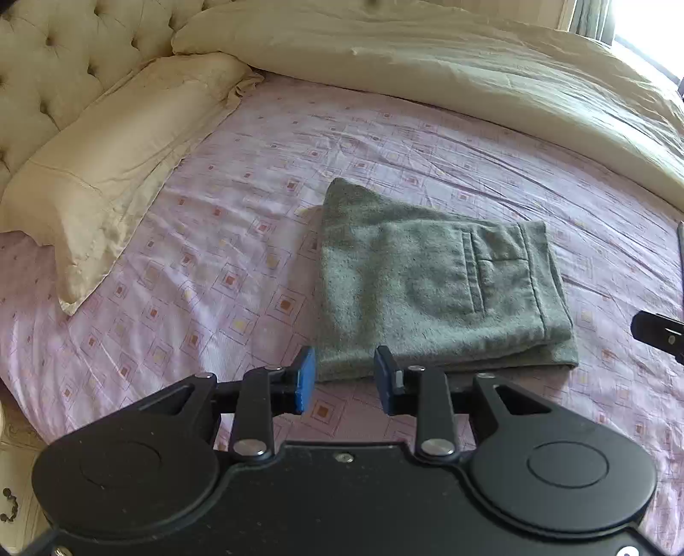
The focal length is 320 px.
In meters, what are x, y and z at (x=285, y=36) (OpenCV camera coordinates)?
(-0.140, -0.571, 0.584)

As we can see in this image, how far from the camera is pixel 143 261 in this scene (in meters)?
0.395

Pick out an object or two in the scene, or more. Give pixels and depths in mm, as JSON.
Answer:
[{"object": "cream pillow", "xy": [112, 166], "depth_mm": 405}, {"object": "pink patterned bedsheet", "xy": [213, 264], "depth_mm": 386}, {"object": "pants", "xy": [435, 282], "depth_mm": 322}]

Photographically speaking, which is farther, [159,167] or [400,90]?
[400,90]

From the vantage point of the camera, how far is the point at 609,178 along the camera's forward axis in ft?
1.595

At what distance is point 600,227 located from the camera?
41.2 centimetres

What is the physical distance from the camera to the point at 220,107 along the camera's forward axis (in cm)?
59.3

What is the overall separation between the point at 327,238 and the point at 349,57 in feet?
1.575

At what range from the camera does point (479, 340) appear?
0.890 ft

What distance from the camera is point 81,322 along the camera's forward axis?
345 mm

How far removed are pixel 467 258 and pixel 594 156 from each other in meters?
0.499

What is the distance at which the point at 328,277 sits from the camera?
335mm

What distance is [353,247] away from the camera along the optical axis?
361 mm

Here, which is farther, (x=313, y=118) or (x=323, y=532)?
(x=313, y=118)

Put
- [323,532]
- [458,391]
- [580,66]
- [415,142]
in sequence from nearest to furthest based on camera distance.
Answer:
1. [323,532]
2. [458,391]
3. [415,142]
4. [580,66]

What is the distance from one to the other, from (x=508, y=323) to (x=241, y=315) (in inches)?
11.24

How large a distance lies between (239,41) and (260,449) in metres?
0.833

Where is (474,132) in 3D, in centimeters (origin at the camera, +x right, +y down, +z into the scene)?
(24.8, -28.6, 53.7)
